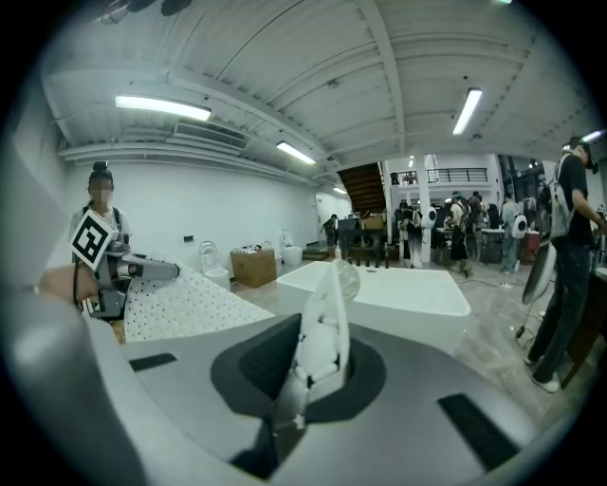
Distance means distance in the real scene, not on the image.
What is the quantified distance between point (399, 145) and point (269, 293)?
4.274 metres

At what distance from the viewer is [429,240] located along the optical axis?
274.1 cm

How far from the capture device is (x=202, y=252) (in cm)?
225.4

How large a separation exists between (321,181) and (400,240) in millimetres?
3378

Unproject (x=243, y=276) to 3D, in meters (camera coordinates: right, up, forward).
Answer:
(-1.297, -0.680, 2.753)

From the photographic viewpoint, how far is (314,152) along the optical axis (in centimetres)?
325.8

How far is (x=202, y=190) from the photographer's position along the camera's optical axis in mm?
2443

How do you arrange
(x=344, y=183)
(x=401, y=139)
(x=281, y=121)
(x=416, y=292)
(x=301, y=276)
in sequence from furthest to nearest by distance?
(x=344, y=183), (x=401, y=139), (x=281, y=121), (x=301, y=276), (x=416, y=292)

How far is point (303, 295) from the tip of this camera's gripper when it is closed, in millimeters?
1076

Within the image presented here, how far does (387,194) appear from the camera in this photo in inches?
142.16

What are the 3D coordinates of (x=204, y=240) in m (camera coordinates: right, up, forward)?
(-2.049, 0.059, 2.516)

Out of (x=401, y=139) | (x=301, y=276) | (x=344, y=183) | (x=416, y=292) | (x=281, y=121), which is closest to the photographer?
(x=416, y=292)

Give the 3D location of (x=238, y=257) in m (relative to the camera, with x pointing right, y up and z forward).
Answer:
(-1.388, -0.289, 2.749)

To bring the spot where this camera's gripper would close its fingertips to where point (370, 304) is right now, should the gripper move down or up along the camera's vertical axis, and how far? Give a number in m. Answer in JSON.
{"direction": "down", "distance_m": 0.311}

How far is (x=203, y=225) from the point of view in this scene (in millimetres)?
2499

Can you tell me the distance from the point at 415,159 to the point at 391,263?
2.681 metres

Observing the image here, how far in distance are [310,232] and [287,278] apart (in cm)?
416.5

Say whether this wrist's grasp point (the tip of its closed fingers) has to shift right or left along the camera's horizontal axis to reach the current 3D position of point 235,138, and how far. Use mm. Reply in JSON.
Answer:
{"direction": "left", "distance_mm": 1256}

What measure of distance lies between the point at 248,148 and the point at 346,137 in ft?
7.078

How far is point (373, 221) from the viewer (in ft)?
11.708

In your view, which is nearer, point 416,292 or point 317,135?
point 416,292

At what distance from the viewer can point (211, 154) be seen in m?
2.096

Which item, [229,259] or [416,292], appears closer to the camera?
[416,292]

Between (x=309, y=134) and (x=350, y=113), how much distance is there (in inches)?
34.98

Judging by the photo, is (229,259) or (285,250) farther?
(285,250)

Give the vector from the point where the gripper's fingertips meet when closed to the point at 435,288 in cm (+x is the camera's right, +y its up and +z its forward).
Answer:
(98.2, -28.3, 73.0)

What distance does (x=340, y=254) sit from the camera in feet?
5.387
